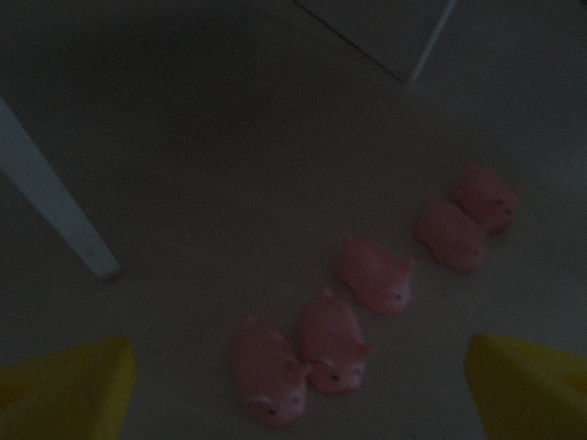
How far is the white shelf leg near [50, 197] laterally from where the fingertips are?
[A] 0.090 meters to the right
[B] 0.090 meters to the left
[B]
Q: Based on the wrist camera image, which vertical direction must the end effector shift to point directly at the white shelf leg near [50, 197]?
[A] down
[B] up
[B]
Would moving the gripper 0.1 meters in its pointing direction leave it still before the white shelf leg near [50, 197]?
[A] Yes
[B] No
[B]
